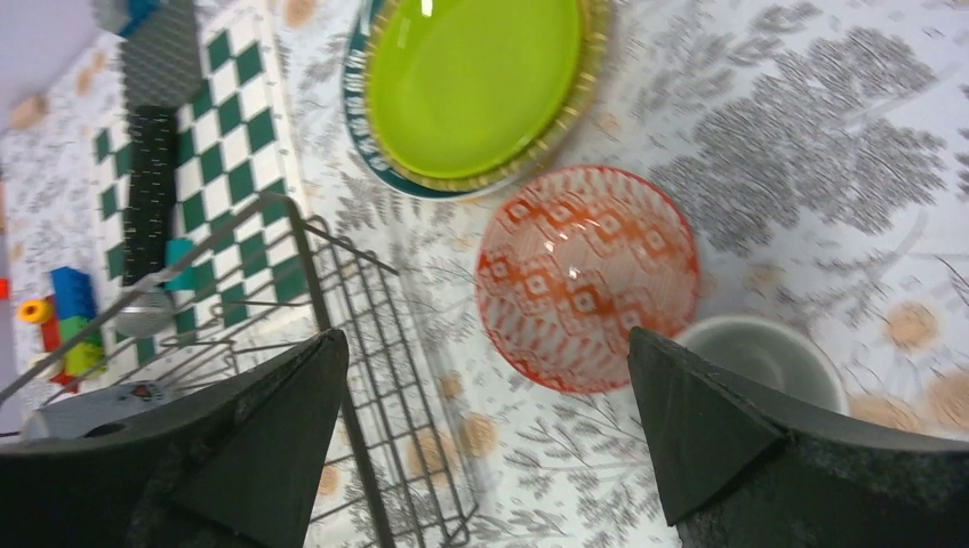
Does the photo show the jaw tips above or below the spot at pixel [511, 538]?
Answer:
Above.
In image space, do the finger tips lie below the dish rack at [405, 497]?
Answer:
No.
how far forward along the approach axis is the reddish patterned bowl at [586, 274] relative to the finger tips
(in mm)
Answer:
113mm.
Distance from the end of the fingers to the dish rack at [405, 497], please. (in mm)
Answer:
248mm.
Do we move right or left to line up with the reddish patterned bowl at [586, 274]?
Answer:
Right.
